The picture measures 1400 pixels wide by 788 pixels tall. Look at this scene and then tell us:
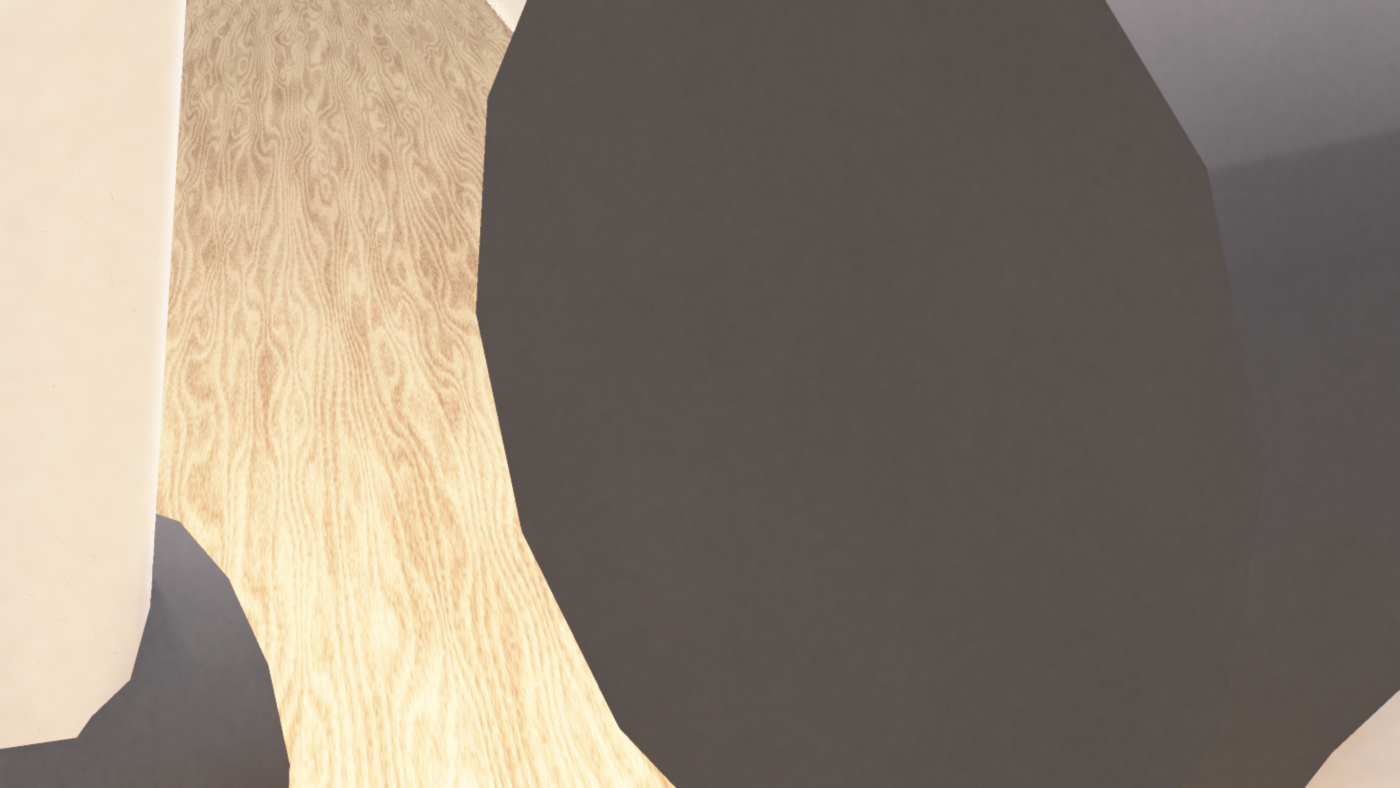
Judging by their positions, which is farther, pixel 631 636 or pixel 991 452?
pixel 631 636

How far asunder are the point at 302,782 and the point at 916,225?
0.794 metres

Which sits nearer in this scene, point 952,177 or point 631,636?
point 952,177

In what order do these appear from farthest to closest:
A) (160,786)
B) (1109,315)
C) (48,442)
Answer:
(160,786) > (48,442) > (1109,315)

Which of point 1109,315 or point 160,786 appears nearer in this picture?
point 1109,315

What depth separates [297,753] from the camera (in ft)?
3.305

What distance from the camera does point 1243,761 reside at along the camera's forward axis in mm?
207

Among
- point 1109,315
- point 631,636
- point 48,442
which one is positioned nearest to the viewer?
point 1109,315

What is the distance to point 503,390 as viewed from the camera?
0.852ft

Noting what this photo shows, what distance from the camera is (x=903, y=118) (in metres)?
0.212

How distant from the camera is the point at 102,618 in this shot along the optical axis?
0.547m

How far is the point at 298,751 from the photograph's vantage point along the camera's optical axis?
1.009 m

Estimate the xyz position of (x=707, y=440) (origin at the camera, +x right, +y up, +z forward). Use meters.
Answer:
(0.001, -0.004, 0.238)

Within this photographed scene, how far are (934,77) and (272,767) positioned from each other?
395mm

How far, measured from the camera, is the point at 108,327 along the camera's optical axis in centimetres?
51.7

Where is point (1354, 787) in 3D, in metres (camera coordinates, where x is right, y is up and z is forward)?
(0.050, -0.030, 0.219)

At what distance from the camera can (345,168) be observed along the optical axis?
7.651ft

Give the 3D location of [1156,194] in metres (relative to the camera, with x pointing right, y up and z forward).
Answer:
(0.031, 0.013, 0.194)

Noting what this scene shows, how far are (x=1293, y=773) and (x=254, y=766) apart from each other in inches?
15.14

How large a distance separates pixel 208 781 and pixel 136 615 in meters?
0.037

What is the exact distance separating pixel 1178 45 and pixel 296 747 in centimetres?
84.9

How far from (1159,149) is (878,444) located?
39 mm

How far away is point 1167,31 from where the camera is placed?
196 mm
